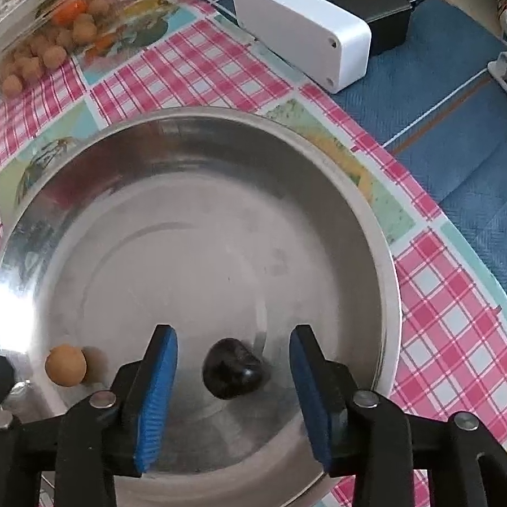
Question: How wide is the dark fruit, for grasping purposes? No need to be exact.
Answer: 3 centimeters or so.

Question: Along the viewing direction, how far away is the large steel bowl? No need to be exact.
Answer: 15 centimeters.

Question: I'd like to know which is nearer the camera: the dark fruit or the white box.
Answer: The dark fruit is closer to the camera.

